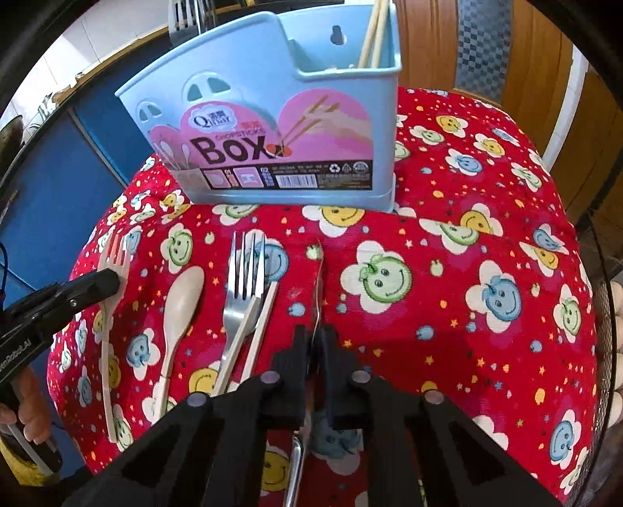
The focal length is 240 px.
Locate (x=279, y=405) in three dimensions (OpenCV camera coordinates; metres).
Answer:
(-0.011, 0.045, 0.070)

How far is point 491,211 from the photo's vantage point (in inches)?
5.56

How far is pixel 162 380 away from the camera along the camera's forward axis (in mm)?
119

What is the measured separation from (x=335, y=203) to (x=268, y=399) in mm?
126

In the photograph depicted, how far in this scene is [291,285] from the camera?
14.0cm

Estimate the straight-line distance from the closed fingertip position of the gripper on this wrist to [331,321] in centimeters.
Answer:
1.3

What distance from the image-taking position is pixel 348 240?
13.8cm

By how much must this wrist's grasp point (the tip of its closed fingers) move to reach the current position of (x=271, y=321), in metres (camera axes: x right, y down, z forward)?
(-0.025, -0.008, 0.004)

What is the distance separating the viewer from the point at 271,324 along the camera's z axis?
13.2 cm

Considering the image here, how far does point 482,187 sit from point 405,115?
0.440 ft

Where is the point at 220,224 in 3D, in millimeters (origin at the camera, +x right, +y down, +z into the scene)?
(-66, -34, 161)

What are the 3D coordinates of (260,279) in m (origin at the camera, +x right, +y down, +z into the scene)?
(-0.031, 0.005, 0.142)

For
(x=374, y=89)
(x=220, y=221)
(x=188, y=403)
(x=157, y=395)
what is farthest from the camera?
(x=220, y=221)

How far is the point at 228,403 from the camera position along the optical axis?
0.222ft

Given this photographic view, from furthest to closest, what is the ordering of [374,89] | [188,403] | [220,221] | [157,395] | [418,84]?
[418,84] → [220,221] → [157,395] → [374,89] → [188,403]

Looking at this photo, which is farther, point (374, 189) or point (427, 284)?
point (374, 189)

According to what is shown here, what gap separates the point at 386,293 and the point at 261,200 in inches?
4.32

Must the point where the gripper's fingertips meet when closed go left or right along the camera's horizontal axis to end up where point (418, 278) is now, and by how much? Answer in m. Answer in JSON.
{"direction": "right", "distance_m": 0.057}

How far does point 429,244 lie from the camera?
0.125 m

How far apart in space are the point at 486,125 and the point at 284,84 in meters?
0.262

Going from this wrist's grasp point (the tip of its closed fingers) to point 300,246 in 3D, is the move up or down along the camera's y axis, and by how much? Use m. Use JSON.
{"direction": "up", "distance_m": 0.052}

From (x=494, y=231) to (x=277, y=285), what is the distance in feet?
0.520

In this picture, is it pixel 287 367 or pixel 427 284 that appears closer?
pixel 287 367

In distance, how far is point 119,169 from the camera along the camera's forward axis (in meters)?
0.412

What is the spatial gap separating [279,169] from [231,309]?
0.091 m

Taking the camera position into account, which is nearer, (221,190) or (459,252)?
(459,252)

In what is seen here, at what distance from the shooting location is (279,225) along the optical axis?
152 mm
